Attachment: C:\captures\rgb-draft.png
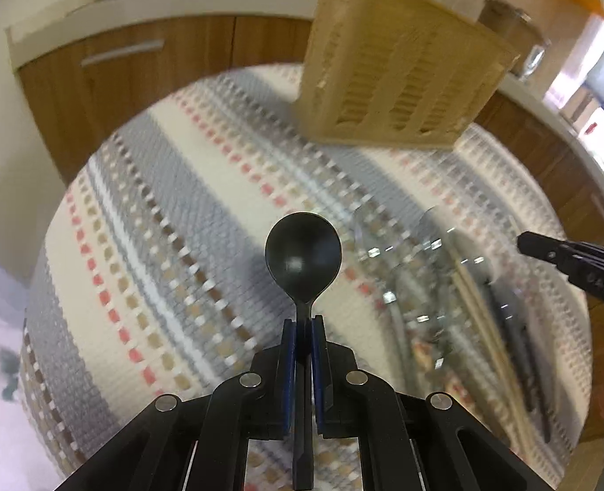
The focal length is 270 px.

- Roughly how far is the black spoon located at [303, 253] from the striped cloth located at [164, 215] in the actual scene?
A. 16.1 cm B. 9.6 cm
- B
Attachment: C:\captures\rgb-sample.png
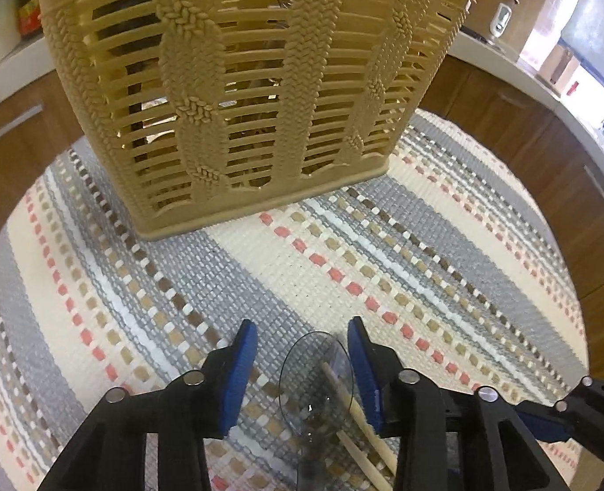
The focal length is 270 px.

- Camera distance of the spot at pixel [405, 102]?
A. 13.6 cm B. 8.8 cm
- A
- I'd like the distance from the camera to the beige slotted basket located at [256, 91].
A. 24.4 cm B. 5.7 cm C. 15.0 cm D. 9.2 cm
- D
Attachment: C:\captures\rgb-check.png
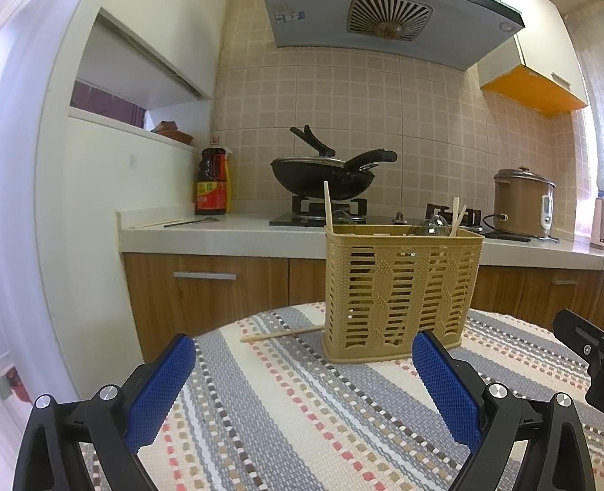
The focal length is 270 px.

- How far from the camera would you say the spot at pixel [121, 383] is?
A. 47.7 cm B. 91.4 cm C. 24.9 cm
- A
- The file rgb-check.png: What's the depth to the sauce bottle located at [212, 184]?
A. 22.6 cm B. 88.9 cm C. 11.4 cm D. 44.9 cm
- B
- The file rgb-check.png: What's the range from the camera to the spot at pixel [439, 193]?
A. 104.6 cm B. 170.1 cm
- A
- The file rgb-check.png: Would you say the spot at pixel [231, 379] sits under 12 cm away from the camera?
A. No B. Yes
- A
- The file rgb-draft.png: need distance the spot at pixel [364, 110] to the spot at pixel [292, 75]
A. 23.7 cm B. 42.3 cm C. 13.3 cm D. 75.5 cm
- C
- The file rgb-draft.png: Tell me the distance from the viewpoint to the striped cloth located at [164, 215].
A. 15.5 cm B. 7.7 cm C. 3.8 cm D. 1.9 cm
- A
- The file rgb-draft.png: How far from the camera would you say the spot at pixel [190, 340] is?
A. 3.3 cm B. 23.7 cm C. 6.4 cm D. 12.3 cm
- D
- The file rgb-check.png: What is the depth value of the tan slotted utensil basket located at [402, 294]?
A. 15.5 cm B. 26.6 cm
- B
